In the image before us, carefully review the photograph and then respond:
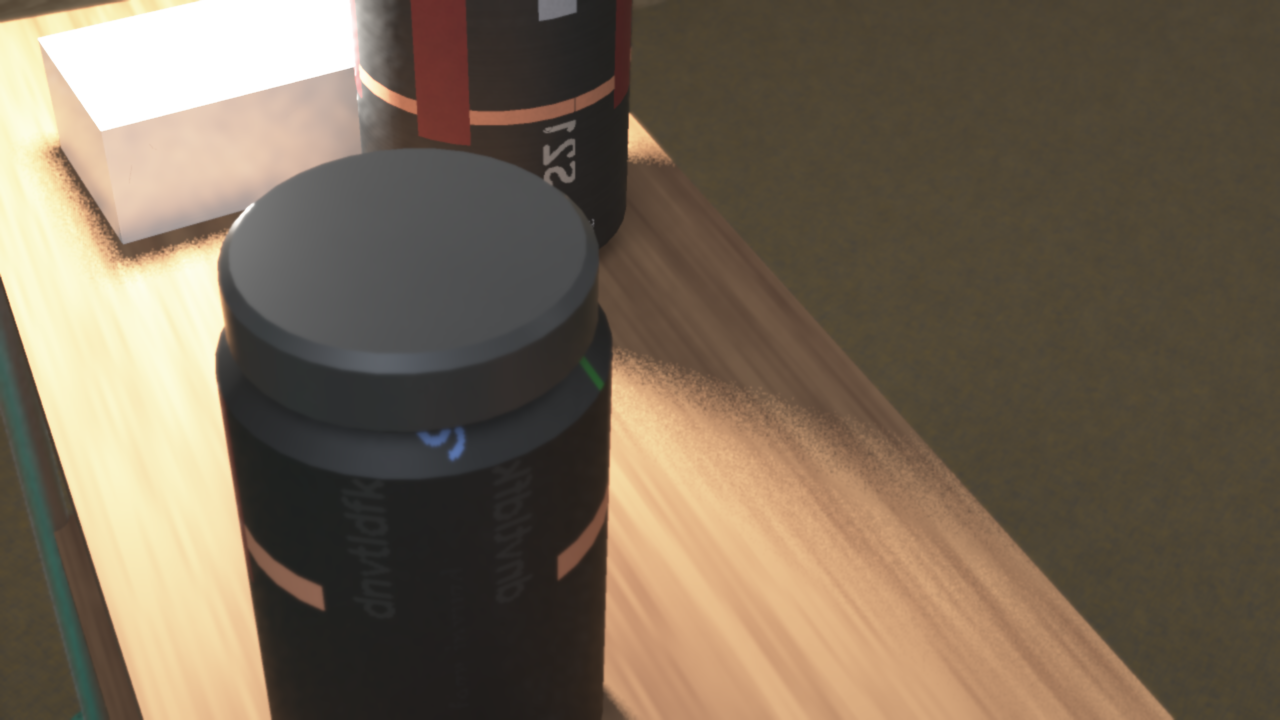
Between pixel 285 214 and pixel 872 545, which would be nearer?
pixel 285 214

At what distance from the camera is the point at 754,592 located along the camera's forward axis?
14.35 inches

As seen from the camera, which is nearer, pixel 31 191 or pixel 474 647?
pixel 474 647

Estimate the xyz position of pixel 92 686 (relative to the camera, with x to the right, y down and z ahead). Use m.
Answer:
(-0.233, 0.139, 0.727)

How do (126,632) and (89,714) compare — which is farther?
(89,714)

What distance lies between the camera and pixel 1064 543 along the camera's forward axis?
2.06 m

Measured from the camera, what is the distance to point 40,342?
0.42m

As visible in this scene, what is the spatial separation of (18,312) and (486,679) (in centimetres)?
20.9

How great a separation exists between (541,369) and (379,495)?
30mm

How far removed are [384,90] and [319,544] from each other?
18.0cm

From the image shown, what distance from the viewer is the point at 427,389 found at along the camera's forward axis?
24.4 centimetres

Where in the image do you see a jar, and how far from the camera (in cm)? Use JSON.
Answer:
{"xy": [420, 439], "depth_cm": 25.2}

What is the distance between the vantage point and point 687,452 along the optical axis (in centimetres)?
39.8

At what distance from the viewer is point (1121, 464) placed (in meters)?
2.18

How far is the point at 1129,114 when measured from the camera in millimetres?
2860

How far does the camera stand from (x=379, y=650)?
0.902 feet

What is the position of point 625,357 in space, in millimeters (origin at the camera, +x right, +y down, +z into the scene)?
(-4, -1, 425)

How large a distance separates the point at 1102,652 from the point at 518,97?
0.601 feet
